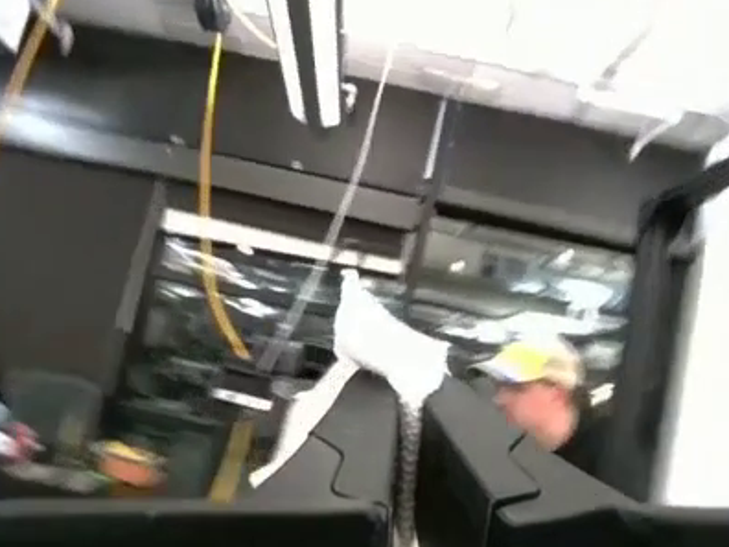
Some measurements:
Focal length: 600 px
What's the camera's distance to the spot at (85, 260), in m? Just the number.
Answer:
2.971
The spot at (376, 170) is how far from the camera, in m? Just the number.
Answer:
3.014
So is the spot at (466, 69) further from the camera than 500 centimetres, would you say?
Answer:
No
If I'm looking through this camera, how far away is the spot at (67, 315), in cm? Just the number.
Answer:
294.6
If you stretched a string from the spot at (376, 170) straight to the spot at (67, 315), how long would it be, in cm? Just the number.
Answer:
173.3
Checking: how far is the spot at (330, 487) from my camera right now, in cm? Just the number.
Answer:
6.1
